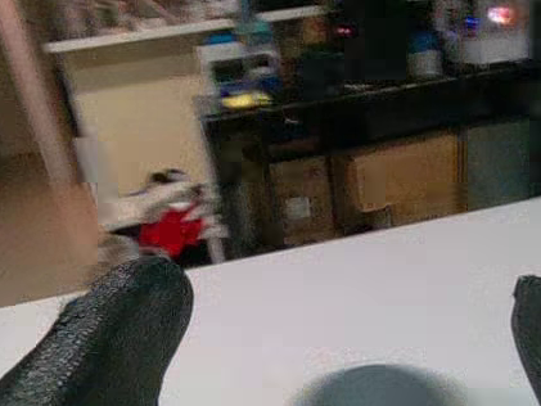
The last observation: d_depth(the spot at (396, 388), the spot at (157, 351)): 16 centimetres
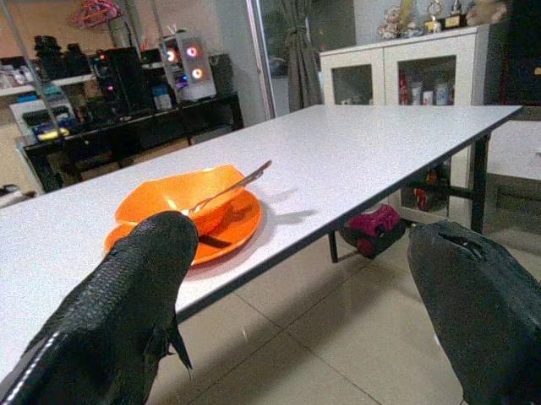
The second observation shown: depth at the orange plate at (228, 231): 47 centimetres
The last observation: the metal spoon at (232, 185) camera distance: 48 centimetres
